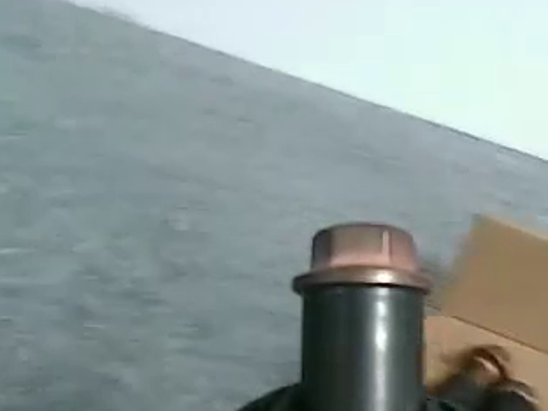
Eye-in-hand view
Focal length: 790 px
<question>how far away is the black cylindrical sleeve seen at (359, 401) from the camera in this shot
Measure in inches. Leave out the unit.</question>
<answer>4.6</answer>
<question>Relative to pixel (176, 385), how far back does pixel (171, 106) sit? Measure in inches. Leave out the unit.</question>
<answer>6.0</answer>
<question>what is distance between the black cylindrical sleeve seen at (359, 401) and pixel (383, 157)
Measure in inches. Leave out the unit.</question>
<answer>12.1</answer>
<question>Is pixel (113, 100) in excess of 10 in from the lens?</question>
<answer>yes</answer>
<question>Checking: how far is pixel (14, 30) from my camera right now? Measure in inches. Leave out the unit.</question>
<answer>17.5</answer>
<question>How much farther off is pixel (383, 157) than pixel (352, 390)? Measure in inches. Leave out the unit.</question>
<answer>11.7</answer>
<question>What's the distance to pixel (422, 317) from the camera position? Measure in inches. Leave out the unit.</question>
<answer>5.0</answer>
